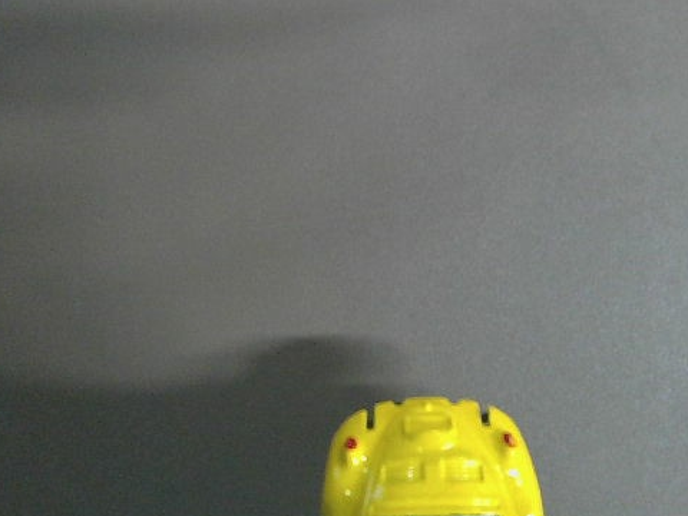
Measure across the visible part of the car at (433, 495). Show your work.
Real span ≈ 4.4 cm
Endpoints: (323, 495), (541, 495)
Span in pixels = 541 − 323 = 218 px
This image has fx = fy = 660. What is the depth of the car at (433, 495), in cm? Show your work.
Distance = focal length × real span / span in pixels = 660 × 4.4 / 218 = 13.3 cm
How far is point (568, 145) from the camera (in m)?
0.197
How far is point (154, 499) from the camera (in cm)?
19.6
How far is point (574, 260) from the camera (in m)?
0.197
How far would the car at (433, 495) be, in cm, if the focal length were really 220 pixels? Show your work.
Distance = focal length × real span / span in pixels = 220 × 4.4 / 218 = 4.4 cm
